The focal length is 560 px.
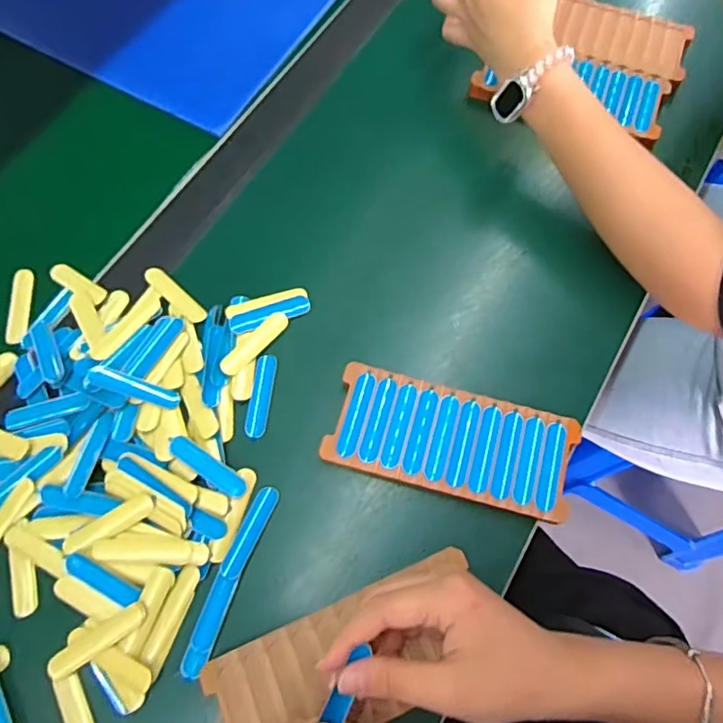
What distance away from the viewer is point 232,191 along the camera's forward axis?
19.41 inches

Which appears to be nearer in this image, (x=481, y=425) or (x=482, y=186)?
(x=481, y=425)

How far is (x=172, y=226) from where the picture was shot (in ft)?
1.581

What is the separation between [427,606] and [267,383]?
0.209 metres

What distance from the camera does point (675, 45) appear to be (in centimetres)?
50.3

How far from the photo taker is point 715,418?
57.7 cm

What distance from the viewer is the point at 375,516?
0.403 m

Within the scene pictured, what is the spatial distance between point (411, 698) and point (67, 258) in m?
0.517

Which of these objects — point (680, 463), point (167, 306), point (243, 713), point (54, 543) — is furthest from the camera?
point (680, 463)

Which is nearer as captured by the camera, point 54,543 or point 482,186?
point 54,543

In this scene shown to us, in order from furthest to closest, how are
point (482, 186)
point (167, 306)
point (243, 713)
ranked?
1. point (482, 186)
2. point (167, 306)
3. point (243, 713)

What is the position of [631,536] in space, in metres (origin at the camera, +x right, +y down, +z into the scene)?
(0.493, 0.318, 0.992)

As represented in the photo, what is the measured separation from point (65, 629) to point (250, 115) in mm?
425

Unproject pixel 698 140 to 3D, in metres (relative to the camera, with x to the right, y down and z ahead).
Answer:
(0.307, -0.201, 0.484)

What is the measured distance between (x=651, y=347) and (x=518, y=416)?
0.967 feet

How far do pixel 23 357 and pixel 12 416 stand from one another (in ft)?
0.148

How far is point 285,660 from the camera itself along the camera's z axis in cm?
35.9

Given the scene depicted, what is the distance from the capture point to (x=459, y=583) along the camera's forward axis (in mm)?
288

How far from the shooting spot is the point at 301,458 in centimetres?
41.5

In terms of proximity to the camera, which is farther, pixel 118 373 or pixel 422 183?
pixel 422 183

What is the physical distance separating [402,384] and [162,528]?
18.8cm

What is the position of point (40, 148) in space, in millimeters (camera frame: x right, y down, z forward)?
(-306, -206, 570)

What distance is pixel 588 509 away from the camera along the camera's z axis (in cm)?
100.3
